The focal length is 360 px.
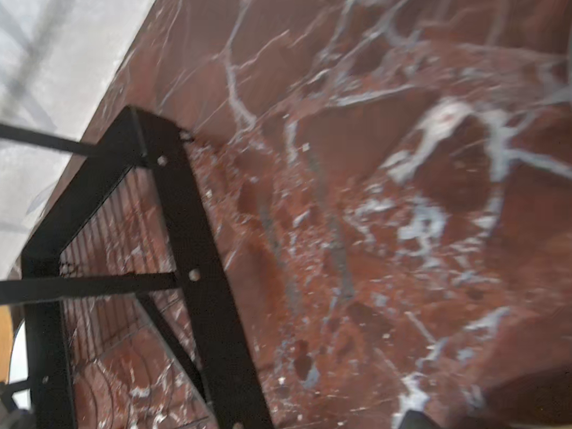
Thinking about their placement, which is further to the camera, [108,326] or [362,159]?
[108,326]

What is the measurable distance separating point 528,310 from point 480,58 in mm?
124

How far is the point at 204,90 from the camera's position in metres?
0.343

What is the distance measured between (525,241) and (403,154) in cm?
7.3

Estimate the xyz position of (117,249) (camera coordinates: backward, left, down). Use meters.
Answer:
(-0.408, 0.206, 0.040)

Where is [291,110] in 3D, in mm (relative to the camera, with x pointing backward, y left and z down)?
(-286, -1, -74)

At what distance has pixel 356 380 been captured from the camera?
241 mm

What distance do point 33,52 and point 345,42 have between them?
0.390m

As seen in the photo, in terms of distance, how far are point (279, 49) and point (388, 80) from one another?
0.097 m

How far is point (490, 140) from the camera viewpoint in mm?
216

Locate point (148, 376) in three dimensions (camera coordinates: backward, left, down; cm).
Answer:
(-35.5, 14.4, 15.8)

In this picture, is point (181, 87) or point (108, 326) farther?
point (108, 326)

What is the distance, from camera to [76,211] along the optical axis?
0.389 m

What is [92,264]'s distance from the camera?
0.438 meters

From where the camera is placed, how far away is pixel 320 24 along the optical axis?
279 mm

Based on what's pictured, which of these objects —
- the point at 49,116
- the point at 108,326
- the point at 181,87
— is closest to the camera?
the point at 181,87

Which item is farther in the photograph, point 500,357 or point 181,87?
point 181,87

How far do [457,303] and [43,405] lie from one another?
422 millimetres

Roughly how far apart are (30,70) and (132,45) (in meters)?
0.142

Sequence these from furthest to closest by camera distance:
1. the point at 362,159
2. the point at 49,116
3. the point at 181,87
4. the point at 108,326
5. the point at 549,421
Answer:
1. the point at 49,116
2. the point at 108,326
3. the point at 181,87
4. the point at 362,159
5. the point at 549,421

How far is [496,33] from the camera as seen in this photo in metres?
0.220

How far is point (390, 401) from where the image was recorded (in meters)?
0.229

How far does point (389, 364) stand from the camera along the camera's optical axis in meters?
0.232
